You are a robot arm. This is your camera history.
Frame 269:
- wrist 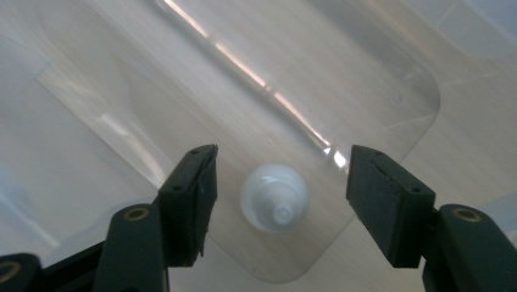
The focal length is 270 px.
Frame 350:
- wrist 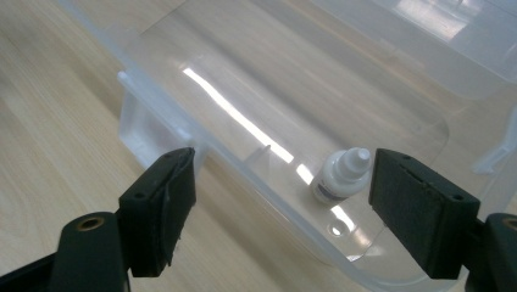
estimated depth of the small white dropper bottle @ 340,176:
16.2 cm
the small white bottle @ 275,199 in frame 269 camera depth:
17.1 cm
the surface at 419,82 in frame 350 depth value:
25.9 cm
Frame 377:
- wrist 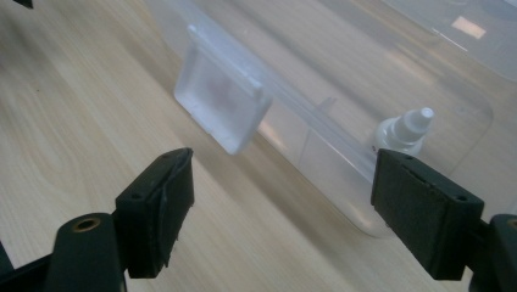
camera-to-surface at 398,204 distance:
8.6 cm
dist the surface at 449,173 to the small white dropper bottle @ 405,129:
10.3 cm
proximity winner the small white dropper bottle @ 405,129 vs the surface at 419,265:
the small white dropper bottle @ 405,129
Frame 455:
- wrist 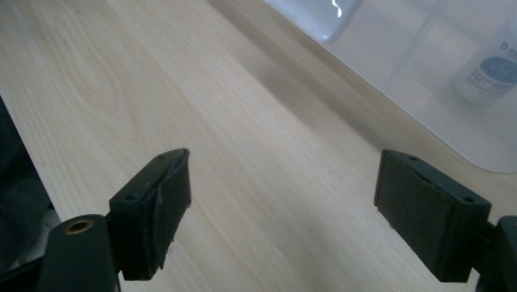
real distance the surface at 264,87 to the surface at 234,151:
5.4 cm
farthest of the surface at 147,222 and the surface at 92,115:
the surface at 92,115
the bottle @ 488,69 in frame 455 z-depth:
15.8 cm
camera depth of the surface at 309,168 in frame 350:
23.1 cm
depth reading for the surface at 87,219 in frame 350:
6.5 cm
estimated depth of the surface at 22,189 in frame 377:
22.6 cm
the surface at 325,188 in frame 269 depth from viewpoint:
17.3 cm
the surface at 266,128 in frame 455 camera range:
17.9 cm
